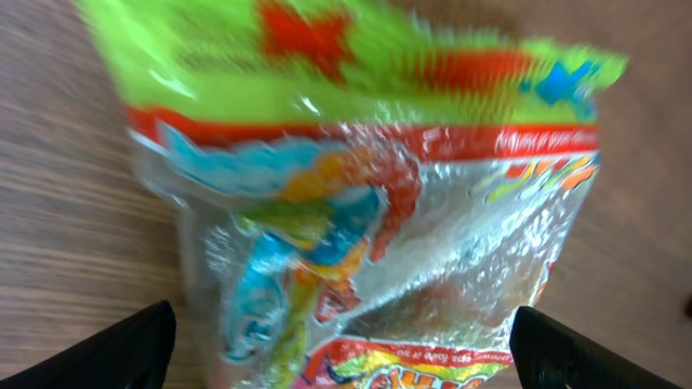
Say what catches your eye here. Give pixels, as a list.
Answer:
- candy bag [357, 205]

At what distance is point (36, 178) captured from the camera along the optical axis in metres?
0.083

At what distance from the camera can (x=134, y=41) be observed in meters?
0.078

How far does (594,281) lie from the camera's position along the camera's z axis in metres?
0.230

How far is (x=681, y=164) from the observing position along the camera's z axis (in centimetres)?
22.4

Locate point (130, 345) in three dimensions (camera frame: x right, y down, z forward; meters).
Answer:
(-0.046, 0.033, 0.076)

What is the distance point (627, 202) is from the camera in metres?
0.211

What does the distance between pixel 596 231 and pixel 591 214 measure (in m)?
0.017

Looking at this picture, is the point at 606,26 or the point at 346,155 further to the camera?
the point at 606,26

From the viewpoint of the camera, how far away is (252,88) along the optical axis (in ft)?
0.281

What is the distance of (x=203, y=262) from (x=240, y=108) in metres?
0.047

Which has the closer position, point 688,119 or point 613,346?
point 688,119

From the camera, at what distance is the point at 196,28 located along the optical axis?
7.9 centimetres

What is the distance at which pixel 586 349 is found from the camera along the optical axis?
0.068 metres

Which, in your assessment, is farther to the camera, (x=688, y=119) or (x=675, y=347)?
(x=675, y=347)

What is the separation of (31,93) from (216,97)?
0.128 ft

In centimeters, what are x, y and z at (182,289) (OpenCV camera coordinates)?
(-5.0, 3.0, 10.8)

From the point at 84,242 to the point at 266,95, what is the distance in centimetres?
6.2
